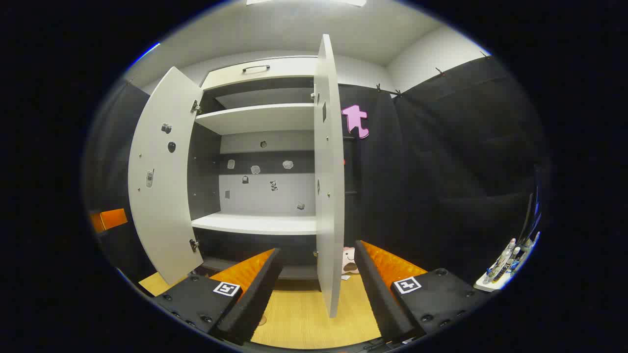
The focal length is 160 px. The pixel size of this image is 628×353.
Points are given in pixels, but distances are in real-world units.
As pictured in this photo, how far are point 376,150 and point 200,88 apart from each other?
1.20 metres

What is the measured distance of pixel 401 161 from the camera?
3.663 ft

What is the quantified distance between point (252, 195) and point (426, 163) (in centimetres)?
118.8

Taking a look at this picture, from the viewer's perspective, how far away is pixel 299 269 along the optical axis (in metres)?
0.54

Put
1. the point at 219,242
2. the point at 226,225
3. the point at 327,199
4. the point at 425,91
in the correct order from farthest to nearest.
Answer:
1. the point at 425,91
2. the point at 219,242
3. the point at 226,225
4. the point at 327,199

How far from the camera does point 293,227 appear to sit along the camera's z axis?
1.642ft

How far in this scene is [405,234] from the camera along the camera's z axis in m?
1.07

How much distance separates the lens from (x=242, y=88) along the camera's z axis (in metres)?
0.54

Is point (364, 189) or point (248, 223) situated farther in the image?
point (364, 189)

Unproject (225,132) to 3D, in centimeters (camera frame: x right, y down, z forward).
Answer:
(-47.6, -28.9, 70.6)

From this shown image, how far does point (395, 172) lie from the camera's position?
110.6 centimetres

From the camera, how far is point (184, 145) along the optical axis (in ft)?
1.36

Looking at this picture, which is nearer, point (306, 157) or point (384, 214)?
point (306, 157)

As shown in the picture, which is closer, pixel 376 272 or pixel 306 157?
pixel 376 272

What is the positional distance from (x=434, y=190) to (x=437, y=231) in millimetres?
334

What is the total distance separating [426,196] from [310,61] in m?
1.20

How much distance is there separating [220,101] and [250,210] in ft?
2.25

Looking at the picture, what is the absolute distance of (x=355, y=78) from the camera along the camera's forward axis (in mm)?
1571

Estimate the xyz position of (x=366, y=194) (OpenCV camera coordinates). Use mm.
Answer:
(373, 119, 1077)

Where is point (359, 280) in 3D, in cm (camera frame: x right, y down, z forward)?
(21.9, 55.5, 60.2)

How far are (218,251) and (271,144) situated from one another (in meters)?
0.68

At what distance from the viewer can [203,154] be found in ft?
1.87

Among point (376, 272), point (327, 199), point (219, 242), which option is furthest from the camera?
point (219, 242)
